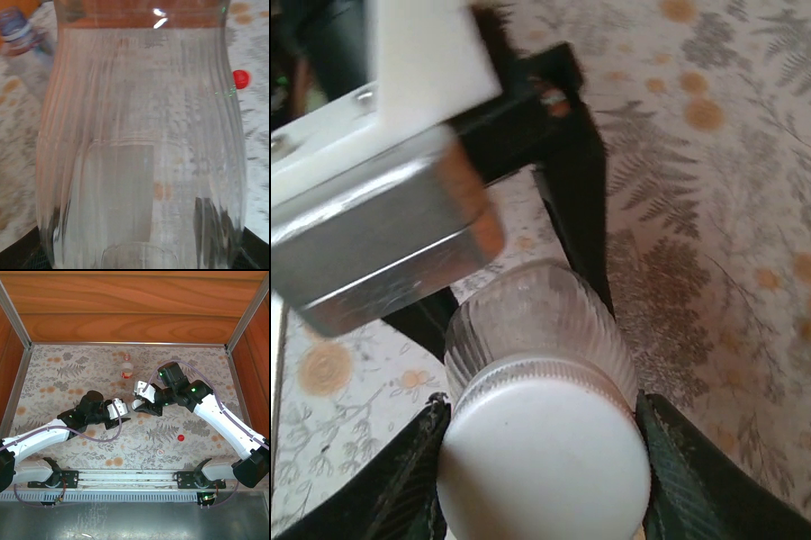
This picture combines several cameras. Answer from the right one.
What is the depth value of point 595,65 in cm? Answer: The range from the camera to point 595,65 is 45.2 cm.
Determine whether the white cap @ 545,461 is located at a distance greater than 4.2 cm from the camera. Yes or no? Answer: Yes.
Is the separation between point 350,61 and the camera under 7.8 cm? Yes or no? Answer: No.
